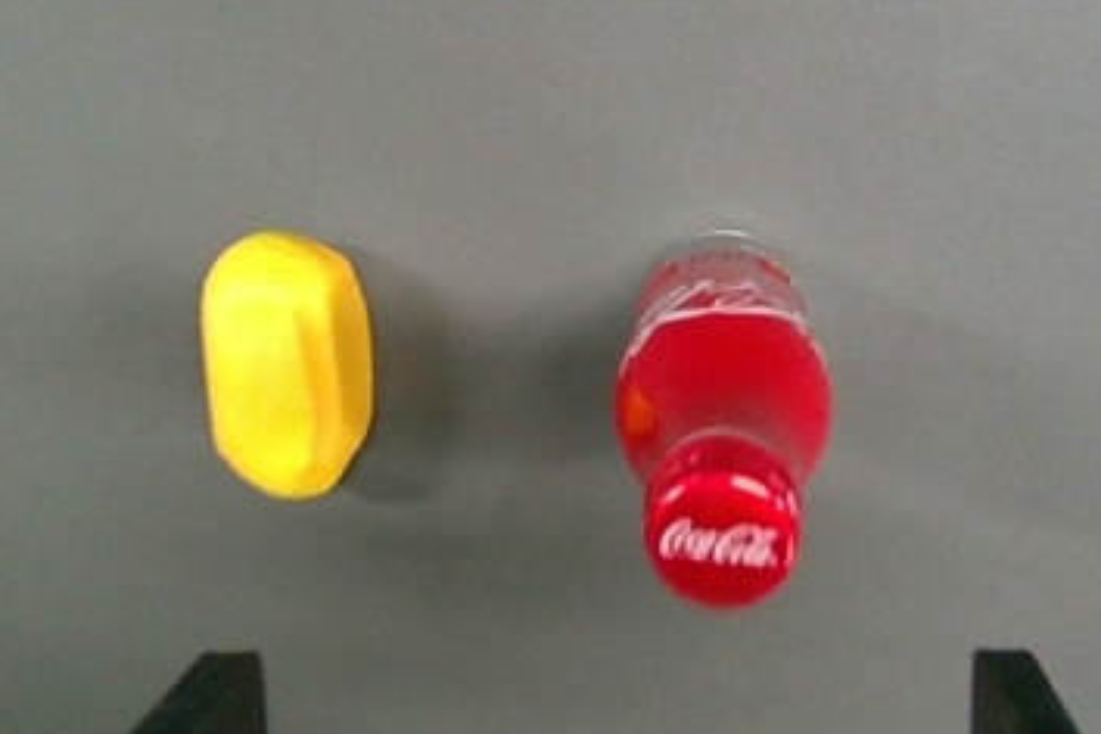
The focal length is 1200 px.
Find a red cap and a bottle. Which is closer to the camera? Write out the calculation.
Red cap: at (723, 511), depth ≈ 19.9 cm
Bottle: at (723, 384), depth ≈ 23.8 cm
Comparison: 19.9 < 23.8
Closer: red cap
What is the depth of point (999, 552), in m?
0.391
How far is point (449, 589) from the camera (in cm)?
39.5
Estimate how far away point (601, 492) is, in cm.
38.9
